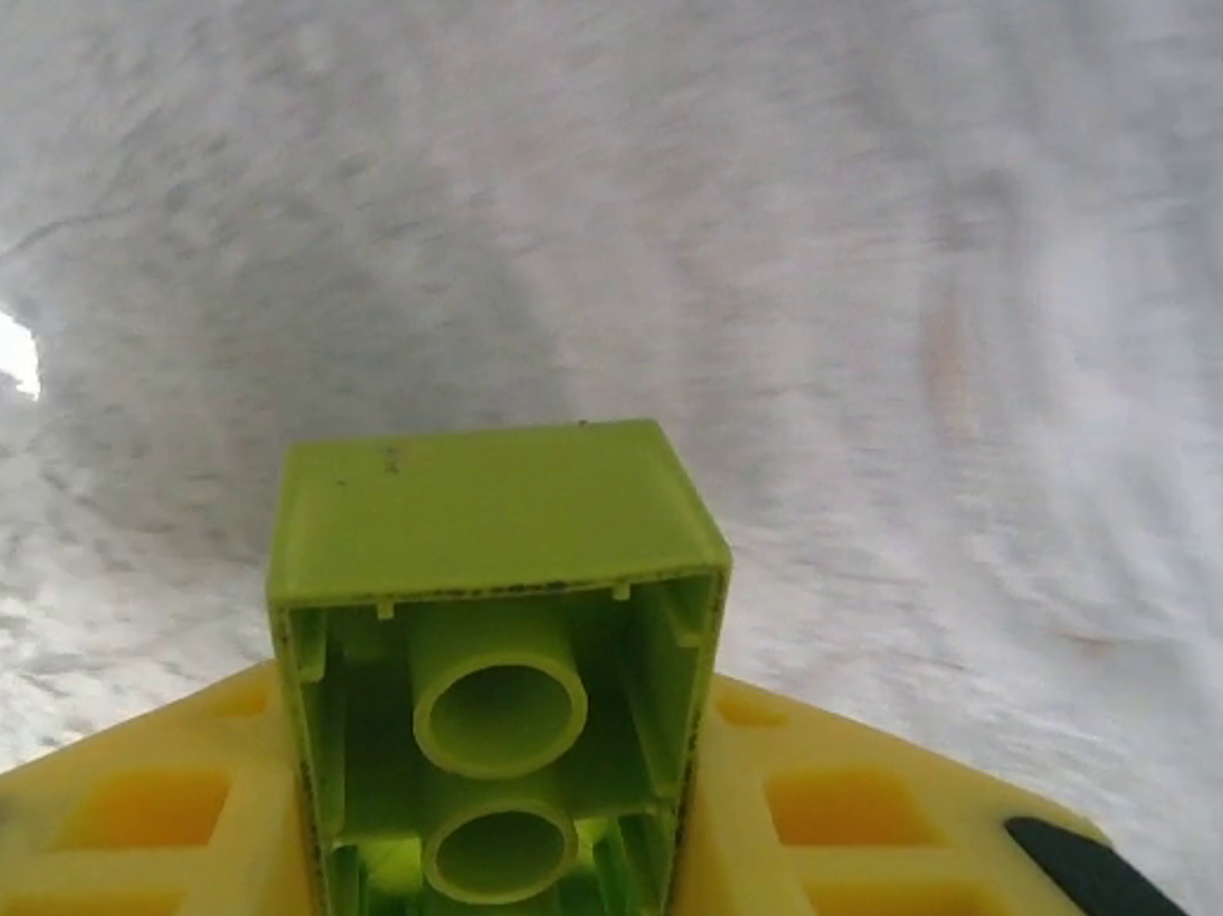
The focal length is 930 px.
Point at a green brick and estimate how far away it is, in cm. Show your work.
Location: (452, 822)
Edge pixels: (284, 679), (709, 679)
Apparent size = 709 - 284 = 425 px
Actual size ≈ 3.1 cm
Depth = focal length * actual size / apparent size = 930 * 3.1 / 425 = 6.8 cm
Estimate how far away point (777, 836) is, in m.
0.06
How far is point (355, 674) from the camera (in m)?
0.08
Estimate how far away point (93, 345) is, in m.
0.10
